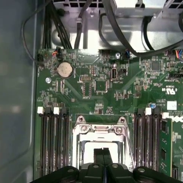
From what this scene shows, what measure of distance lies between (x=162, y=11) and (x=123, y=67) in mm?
105

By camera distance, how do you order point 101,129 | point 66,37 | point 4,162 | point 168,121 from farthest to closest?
point 66,37 → point 101,129 → point 168,121 → point 4,162

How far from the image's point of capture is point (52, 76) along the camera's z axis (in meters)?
0.209

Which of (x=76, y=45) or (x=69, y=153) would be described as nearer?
(x=69, y=153)

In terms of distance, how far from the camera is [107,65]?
20.7 centimetres

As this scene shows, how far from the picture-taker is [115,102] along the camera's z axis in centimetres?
20.4

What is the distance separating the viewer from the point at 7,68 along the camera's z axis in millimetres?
147

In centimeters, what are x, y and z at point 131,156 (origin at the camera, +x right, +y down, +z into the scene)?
(5.3, 8.6, 19.7)

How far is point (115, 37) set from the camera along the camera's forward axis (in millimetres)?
222

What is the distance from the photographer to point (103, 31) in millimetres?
223

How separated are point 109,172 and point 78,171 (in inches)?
0.84

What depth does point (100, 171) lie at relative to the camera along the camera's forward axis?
0.098 m

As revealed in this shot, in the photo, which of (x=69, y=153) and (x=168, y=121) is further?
(x=69, y=153)

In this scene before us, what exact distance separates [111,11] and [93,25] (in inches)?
3.55

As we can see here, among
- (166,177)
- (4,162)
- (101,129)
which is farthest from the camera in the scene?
(101,129)

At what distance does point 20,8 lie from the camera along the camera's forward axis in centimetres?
16.7

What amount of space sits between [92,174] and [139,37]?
0.638 feet

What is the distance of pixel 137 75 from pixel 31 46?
0.145 metres

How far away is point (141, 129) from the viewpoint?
197 millimetres

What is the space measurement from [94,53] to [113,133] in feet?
0.362

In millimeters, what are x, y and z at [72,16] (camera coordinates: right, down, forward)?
(-29, -114, 229)

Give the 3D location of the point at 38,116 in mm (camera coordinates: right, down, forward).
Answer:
(-72, 34, 206)

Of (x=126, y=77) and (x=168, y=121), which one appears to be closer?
(x=168, y=121)
